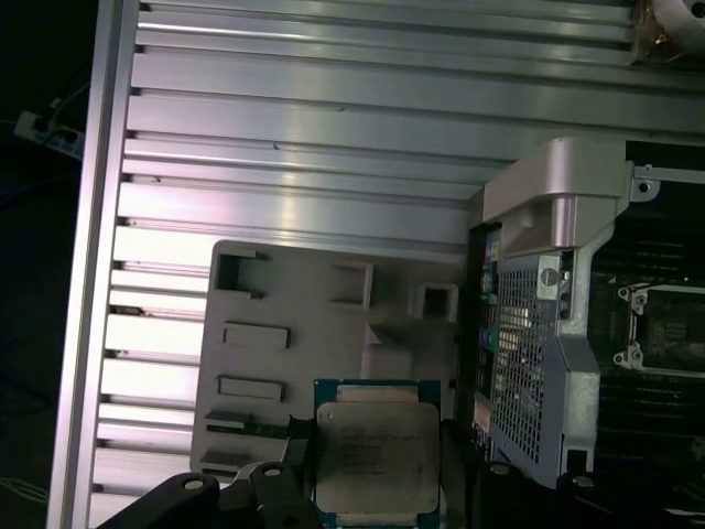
| the gray tray at <331, 330> depth (from camera) | 38 cm |
